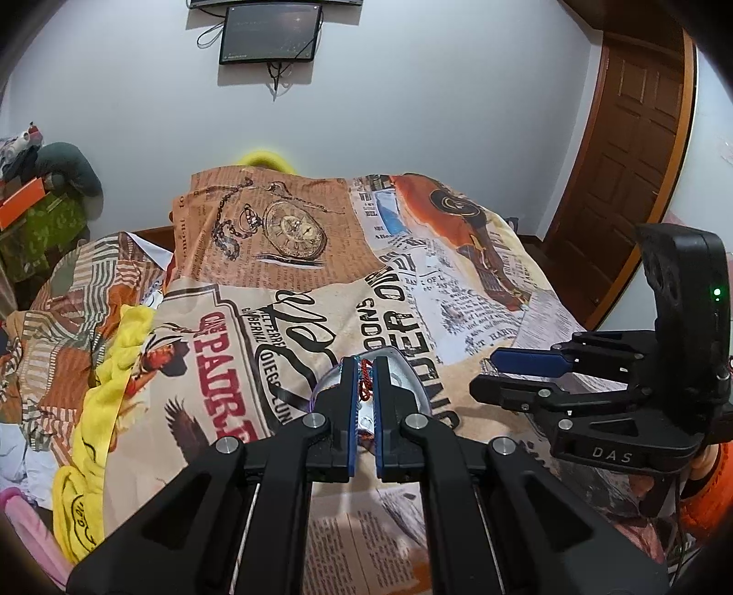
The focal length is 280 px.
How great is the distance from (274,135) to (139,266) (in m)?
0.828

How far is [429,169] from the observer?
1.423m

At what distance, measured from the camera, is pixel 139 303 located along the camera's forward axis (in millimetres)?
542

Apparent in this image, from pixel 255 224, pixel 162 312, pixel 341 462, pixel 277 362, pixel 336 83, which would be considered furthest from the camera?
pixel 336 83

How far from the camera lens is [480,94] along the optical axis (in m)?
1.158

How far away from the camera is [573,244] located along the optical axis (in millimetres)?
1652

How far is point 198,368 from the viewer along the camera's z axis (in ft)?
0.727

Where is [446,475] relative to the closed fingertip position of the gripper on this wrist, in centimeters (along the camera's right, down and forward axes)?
(1.9, 0.8, -7.6)

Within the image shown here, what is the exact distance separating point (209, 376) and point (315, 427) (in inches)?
7.66

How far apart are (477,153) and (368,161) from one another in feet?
2.197

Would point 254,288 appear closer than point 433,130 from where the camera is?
Yes

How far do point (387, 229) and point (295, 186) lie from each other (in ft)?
0.773

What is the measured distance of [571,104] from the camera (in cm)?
125.5

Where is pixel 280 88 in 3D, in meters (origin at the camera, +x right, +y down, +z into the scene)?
(-0.378, -0.896, 0.934)

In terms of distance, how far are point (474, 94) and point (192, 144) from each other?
1440 mm

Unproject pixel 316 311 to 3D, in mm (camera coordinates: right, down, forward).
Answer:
(-64, 20, 355)

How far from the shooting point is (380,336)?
11.85 inches

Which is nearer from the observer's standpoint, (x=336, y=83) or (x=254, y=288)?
(x=254, y=288)

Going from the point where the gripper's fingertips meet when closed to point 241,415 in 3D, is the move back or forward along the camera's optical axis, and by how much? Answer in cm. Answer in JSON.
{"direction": "forward", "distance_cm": 7.5}

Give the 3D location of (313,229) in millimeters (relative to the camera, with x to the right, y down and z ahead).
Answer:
(-104, -126, 529)

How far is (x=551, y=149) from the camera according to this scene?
150.1 cm

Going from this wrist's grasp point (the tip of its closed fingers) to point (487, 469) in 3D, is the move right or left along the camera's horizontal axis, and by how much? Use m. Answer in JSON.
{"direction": "right", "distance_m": 0.032}

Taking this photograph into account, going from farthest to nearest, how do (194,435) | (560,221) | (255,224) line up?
(560,221) → (255,224) → (194,435)

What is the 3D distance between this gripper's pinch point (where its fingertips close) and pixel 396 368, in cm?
12.7

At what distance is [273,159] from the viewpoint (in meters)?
1.129

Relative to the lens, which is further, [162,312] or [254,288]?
[254,288]

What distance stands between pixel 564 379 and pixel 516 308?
139 millimetres
